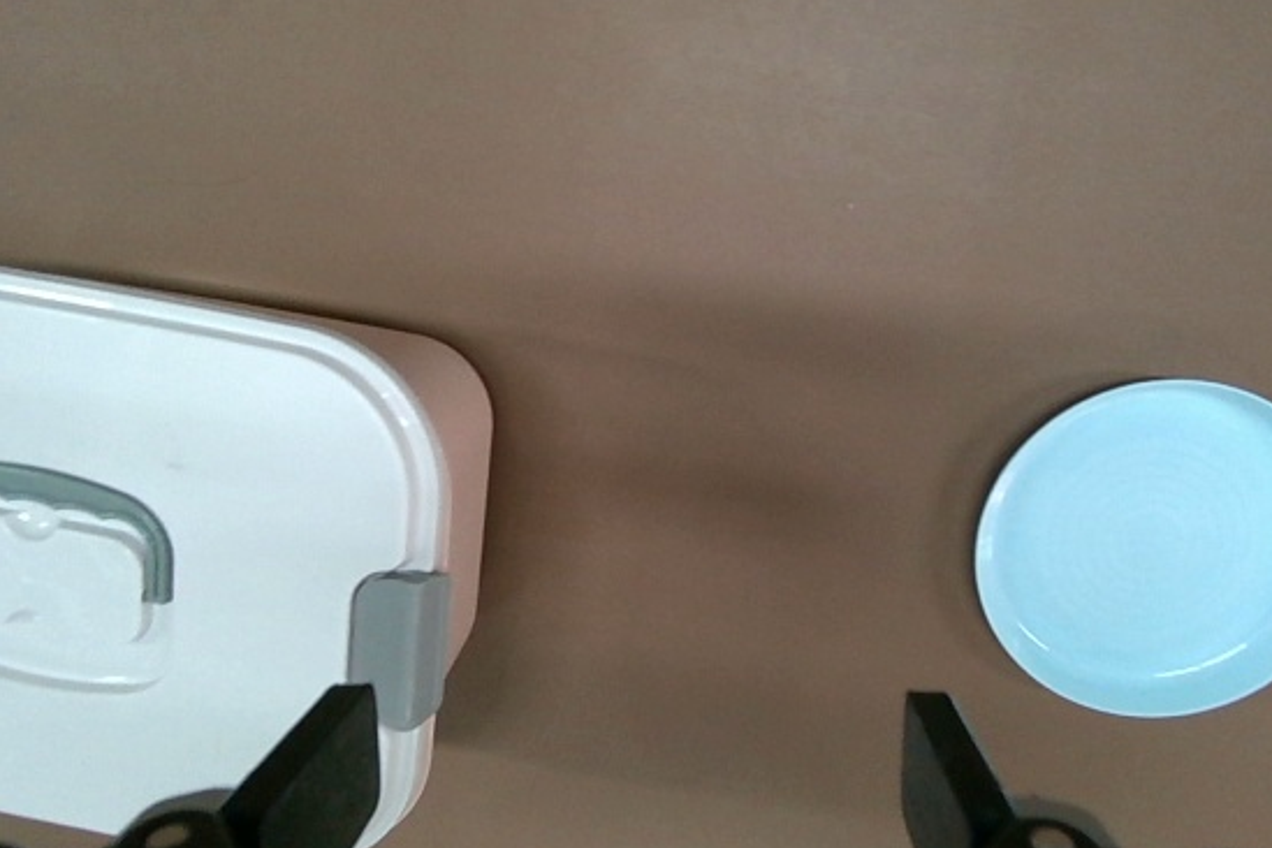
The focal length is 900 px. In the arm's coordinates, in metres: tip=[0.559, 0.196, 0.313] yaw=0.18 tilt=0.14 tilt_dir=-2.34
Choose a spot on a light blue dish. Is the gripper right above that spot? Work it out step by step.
Light blue dish: pixel (1168, 543)
Going straight down, the gripper lands at: (751, 379)
Error right in the image ≈ 0.219 m
Error up in the image ≈ -0.086 m
Image right, in the arm's axes = (cos(yaw), sin(yaw)) = (cos(0.18), sin(0.18)) = (0.984, 0.179)
Image up, in the arm's axes = (-sin(yaw), cos(yaw)) = (-0.179, 0.984)
Move = error right · image right + error up · image up = 0.219 · (0.984, 0.179) + (-0.086) · (-0.179, 0.984) = (0.231, -0.045) m
Goal = tip + move = (0.559, 0.196) + (0.231, -0.045) = (0.790, 0.151) m
Distance to move = √(0.231² + (-0.045)²) = 0.235 m
Lined up (within 0.02 m)? 0.235 ≥ 0.02, so no
